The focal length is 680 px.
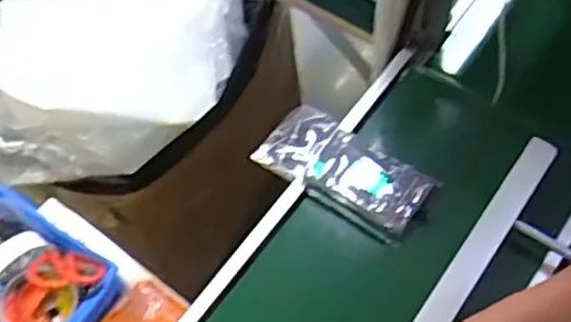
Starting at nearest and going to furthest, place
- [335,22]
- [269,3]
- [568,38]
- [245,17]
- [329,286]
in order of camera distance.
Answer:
[329,286] < [568,38] < [335,22] < [269,3] < [245,17]

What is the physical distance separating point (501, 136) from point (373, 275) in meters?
0.26

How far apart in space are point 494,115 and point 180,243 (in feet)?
2.08

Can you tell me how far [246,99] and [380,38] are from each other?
12.20 inches

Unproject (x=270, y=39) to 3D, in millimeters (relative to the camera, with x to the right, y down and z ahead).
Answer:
(-26, -212, 1171)

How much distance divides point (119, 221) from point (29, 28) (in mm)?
364

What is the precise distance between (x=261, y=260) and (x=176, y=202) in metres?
0.48

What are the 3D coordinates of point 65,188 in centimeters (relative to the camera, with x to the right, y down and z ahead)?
(-35.1, 4.3, 109.7)

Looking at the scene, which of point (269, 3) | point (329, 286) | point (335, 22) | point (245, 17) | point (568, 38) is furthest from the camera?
point (245, 17)

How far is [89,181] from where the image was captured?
1.09 metres

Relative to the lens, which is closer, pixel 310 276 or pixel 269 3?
pixel 310 276

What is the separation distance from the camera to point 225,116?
119.7 centimetres

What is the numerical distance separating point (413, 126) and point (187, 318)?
0.34 metres

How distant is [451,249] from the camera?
0.75 metres

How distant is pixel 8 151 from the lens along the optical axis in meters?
1.03

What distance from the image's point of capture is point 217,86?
1156mm

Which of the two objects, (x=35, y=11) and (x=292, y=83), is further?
(x=292, y=83)

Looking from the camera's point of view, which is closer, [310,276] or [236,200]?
[310,276]

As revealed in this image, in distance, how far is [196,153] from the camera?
1.19 meters

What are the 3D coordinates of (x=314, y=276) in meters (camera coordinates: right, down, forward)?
(0.033, 0.128, 0.756)

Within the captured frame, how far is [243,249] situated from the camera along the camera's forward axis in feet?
2.53

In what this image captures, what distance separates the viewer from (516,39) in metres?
0.84

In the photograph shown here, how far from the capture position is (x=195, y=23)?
120.1cm
